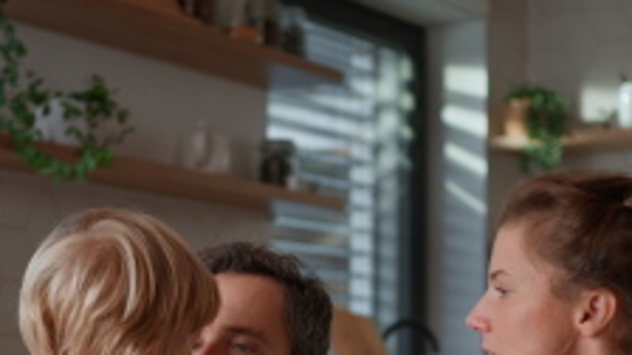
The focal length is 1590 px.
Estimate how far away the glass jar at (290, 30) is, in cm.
428.9
